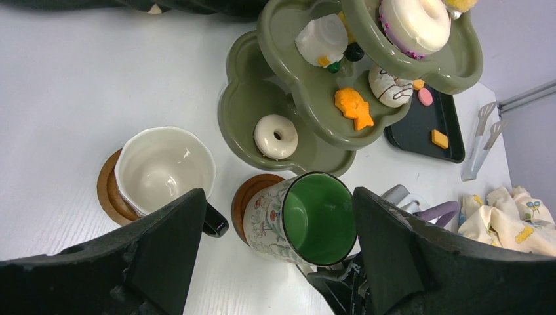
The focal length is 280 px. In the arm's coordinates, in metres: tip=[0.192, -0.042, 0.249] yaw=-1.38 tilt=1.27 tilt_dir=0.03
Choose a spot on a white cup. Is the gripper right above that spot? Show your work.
White cup: pixel (164, 167)
Going straight down, the gripper lands at: (213, 224)
Offset right in the picture ≈ -0.045 m
Offset up in the picture ≈ 0.074 m
Picture right, in the arm's axes = (cos(yaw), sin(yaw)) = (cos(-1.38), sin(-1.38)) = (0.190, -0.982)
Picture up, in the arm's axes = (-sin(yaw), cos(yaw)) = (0.982, 0.190)
Move = offset right * picture right + offset up * picture up = -0.045 * (0.190, -0.982) + 0.074 * (0.982, 0.190) = (0.064, 0.058) m
Target = tip + move = (0.192, -0.042) + (0.064, 0.058) = (0.256, 0.016) m
Distance to move = sqrt(0.064^2 + 0.058^2) = 0.086 m
Lined up (within 0.02 m)? 0.086 >= 0.02, so no
